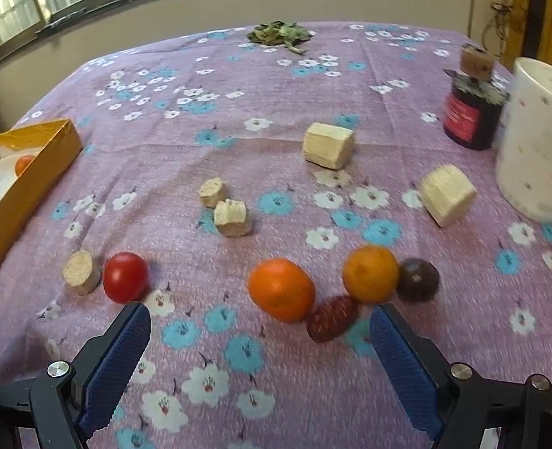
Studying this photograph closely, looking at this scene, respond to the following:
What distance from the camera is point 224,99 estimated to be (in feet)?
1.128

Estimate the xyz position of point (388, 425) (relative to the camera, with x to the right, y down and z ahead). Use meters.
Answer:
(0.057, 0.099, 0.124)

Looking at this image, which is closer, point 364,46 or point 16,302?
point 16,302

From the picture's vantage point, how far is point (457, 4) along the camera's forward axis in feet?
2.893

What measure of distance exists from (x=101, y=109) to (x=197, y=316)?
0.380 metres

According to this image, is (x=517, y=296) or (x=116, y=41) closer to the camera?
(x=517, y=296)

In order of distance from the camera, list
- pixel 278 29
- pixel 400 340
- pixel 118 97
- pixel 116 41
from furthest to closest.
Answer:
pixel 116 41 → pixel 278 29 → pixel 118 97 → pixel 400 340

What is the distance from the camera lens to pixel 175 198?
0.781 ft

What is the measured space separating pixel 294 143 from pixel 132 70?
1.290 ft

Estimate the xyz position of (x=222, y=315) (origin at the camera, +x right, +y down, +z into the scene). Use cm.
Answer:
(-3.0, 5.3, 17.3)

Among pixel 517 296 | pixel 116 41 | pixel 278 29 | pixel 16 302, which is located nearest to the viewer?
pixel 517 296

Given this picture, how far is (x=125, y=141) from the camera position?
12.24 inches

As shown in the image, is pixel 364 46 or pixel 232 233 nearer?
pixel 232 233

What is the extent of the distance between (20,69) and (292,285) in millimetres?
1975

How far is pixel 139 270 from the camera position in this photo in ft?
0.582

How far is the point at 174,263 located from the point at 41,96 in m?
1.836

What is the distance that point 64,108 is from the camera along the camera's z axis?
0.416m

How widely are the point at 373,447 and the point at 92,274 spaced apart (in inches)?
7.94

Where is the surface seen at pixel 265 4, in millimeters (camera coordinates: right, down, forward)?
(-29, -865, 1008)

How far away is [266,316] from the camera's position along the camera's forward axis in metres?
0.171

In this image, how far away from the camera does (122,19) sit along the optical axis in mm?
1037

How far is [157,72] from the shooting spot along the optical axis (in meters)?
0.450

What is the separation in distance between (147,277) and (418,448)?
0.603 ft
